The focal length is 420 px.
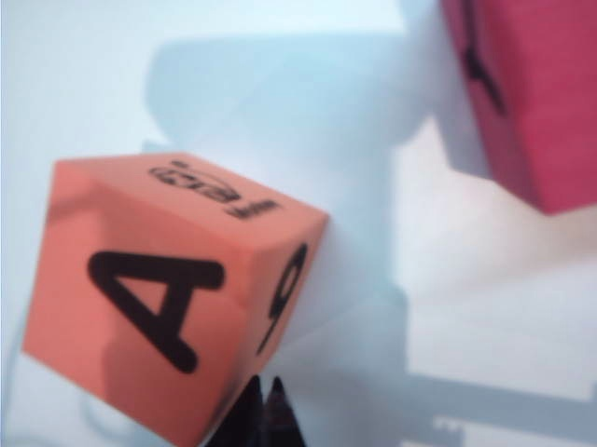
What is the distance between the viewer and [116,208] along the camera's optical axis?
0.245 feet

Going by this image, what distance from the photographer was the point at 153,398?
3.16 inches

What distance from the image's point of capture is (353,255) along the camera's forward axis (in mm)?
127

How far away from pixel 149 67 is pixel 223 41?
0.087ft

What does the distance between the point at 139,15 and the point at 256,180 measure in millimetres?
62

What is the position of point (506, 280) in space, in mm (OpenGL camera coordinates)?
(54, -15, -115)

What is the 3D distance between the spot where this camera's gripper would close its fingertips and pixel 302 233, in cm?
3.7

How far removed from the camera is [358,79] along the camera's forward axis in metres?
0.116

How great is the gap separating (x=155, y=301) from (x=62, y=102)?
104 millimetres

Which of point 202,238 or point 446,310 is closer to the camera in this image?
point 202,238

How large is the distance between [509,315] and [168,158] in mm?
102

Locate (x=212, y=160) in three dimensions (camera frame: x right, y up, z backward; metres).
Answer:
(-0.030, 0.020, -0.134)

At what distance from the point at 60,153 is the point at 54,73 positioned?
0.027 meters

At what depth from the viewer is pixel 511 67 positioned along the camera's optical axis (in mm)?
62

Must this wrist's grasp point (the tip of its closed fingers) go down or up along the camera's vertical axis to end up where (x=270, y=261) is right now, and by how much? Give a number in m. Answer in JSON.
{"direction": "up", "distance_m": 0.031}

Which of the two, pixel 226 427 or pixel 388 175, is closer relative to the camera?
pixel 226 427

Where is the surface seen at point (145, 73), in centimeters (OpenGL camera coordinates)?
(-5.1, 4.8, -13.4)

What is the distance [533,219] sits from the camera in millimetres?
111

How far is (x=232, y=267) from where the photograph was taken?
7.2 cm

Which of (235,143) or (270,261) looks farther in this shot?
(235,143)

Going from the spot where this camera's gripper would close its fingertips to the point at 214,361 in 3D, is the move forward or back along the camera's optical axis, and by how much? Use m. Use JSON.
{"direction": "back", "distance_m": 0.019}

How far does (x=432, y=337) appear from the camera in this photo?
0.408ft

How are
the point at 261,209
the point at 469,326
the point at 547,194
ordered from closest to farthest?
the point at 547,194 < the point at 261,209 < the point at 469,326

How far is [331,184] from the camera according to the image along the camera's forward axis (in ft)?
0.407

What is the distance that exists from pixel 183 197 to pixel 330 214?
0.175 ft

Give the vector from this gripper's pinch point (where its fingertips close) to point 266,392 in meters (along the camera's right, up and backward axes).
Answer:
(-0.004, -0.019, -0.049)

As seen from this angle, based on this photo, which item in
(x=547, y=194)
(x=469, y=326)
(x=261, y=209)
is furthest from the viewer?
(x=469, y=326)
